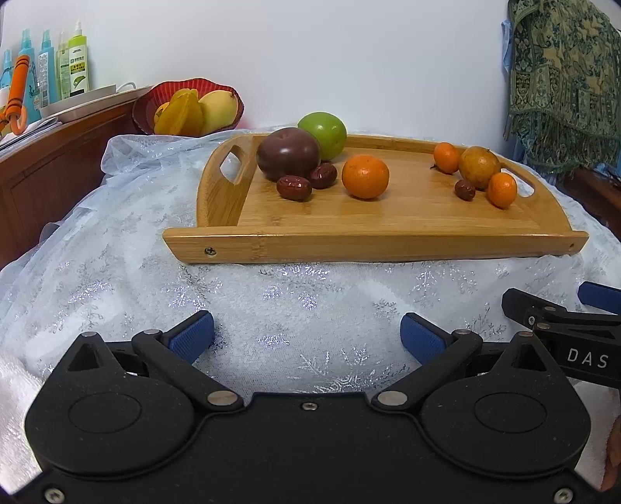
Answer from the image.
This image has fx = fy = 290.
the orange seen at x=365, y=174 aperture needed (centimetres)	4.2
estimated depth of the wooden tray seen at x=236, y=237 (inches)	6.9
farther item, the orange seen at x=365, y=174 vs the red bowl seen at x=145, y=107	red bowl
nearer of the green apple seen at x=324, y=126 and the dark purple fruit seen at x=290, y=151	dark purple fruit
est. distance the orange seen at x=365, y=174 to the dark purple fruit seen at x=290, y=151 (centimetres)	7.4
